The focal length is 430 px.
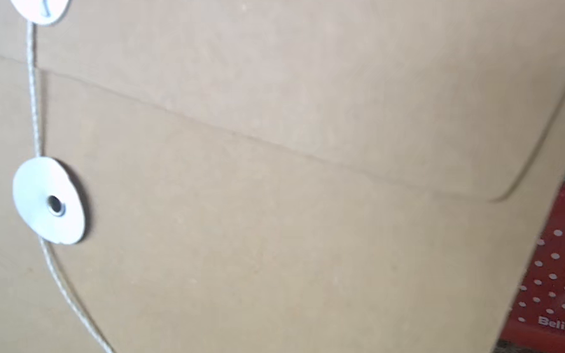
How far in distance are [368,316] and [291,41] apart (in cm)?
5.1

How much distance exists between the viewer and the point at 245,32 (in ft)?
0.29

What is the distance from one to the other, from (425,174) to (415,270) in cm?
1.7

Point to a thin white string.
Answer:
(34, 83)

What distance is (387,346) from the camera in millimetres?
80

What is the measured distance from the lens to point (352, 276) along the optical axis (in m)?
0.08

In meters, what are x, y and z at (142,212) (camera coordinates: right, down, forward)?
(-0.037, 0.010, 0.114)

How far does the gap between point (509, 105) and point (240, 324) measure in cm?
7.2

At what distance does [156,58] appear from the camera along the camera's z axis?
10.1 centimetres

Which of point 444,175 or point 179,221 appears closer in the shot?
point 444,175

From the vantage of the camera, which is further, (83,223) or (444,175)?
(83,223)

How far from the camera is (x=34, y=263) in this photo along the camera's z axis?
0.468 feet

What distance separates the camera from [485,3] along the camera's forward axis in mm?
65

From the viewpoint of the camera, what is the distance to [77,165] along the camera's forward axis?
0.407 feet

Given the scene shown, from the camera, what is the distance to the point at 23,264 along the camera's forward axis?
146 mm

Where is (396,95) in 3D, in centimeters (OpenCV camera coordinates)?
(1.9, -1.2, 7.4)

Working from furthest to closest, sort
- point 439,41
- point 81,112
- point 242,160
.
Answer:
1. point 81,112
2. point 242,160
3. point 439,41
